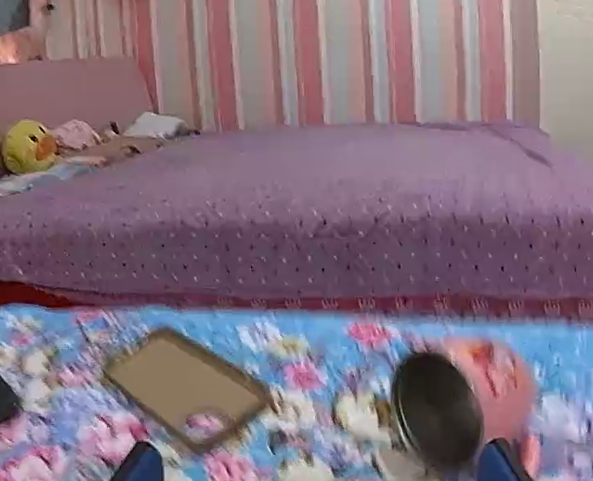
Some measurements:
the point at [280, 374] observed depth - 369 millimetres.
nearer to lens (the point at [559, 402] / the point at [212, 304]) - The point at [559, 402].
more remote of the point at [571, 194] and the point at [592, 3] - The point at [592, 3].
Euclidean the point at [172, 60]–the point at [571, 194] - 2632 millimetres.
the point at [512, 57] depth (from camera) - 2530 millimetres.
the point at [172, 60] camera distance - 2944 millimetres.
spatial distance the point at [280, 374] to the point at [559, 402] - 208 millimetres.
